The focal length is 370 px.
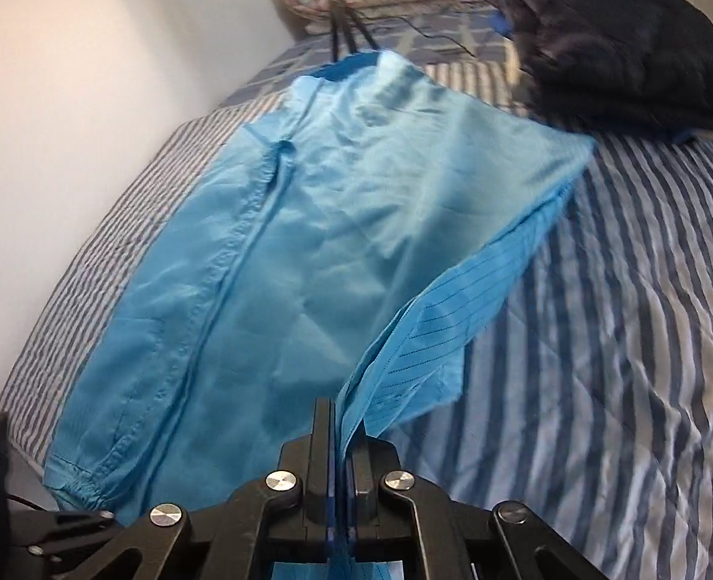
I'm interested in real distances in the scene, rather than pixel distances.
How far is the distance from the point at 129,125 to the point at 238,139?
31.1cm

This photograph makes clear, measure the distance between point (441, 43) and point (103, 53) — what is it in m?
0.705

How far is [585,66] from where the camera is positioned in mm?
236

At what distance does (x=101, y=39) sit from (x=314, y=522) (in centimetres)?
85.0

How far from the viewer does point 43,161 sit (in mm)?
436

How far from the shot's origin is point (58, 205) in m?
0.479

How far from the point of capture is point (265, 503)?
0.213ft

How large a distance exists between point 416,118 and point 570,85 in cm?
19.0

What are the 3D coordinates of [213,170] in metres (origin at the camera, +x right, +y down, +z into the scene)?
(-0.197, -0.169, 0.468)

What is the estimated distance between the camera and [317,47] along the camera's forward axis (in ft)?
2.881

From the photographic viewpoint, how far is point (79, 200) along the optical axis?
51.6cm

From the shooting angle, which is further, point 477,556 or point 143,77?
point 143,77

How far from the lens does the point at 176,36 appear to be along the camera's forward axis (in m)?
0.639

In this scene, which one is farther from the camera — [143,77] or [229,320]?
[143,77]

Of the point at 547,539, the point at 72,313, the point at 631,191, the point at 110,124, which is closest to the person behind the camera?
the point at 547,539

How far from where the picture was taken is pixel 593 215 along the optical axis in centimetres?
25.3

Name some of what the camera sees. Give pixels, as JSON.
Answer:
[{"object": "striped bed", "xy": [656, 326]}]

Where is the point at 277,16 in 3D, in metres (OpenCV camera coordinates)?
(-0.238, -0.907, 0.949)
